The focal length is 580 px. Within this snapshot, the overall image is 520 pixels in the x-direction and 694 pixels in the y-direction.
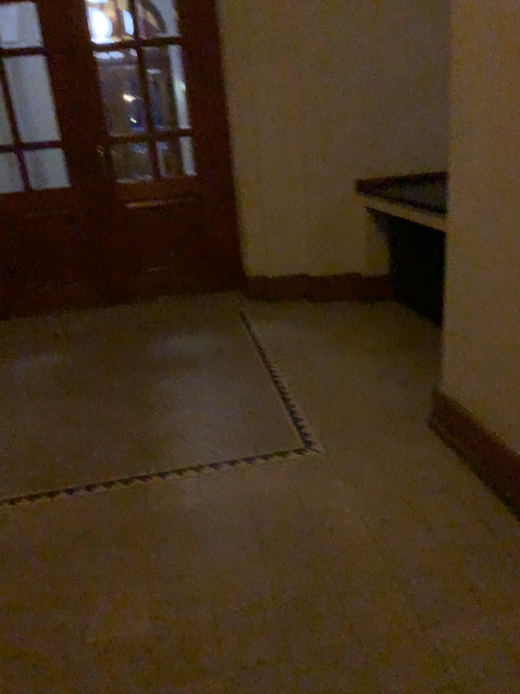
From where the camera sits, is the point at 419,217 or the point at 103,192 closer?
the point at 419,217

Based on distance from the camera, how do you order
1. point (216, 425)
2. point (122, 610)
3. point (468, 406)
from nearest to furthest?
point (122, 610)
point (468, 406)
point (216, 425)

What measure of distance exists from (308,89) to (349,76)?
0.32m

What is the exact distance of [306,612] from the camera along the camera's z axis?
1802 mm

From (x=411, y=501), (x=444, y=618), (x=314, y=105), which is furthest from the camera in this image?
(x=314, y=105)

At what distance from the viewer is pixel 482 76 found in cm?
205

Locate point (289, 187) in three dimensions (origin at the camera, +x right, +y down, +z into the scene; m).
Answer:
(0.25, -1.24, 4.72)

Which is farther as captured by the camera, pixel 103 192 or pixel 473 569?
pixel 103 192

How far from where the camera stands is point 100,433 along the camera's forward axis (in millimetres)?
3027

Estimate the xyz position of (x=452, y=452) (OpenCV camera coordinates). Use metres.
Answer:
(0.86, 0.50, 2.56)

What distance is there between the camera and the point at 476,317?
2316 mm

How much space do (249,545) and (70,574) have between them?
642 mm

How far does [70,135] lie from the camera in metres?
4.77

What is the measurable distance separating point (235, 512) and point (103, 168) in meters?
3.60

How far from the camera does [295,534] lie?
2156 mm

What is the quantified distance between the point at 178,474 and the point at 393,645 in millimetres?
1237

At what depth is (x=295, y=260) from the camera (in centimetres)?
491

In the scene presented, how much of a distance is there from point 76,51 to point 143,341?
7.86 ft

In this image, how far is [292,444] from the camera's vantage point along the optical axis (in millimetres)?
2773

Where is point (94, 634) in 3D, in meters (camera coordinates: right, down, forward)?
(-0.51, 0.92, 1.80)

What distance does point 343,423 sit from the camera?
2.91 m

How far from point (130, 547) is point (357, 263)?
3197mm
